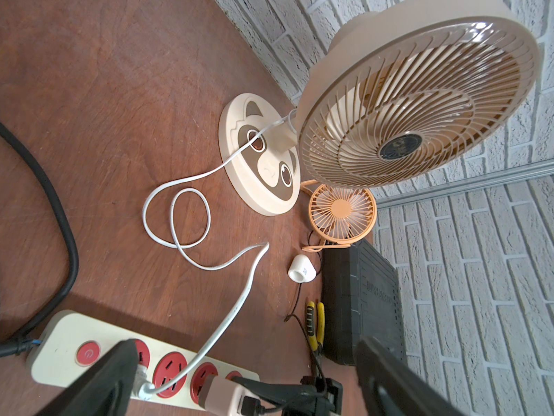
Would you need to add to the power strip at (78, 338)'s x-coordinate to reach the centre's x?
Yes.
If the big beige desk fan at (425, 74) should be pushed away from the power strip at (78, 338), do the fingers go on its right or left side in the camera image?
Left.
Sliding the big beige desk fan at (425, 74) straight sideways out of the frame, which way is the shorter trip, right or left?
Right.
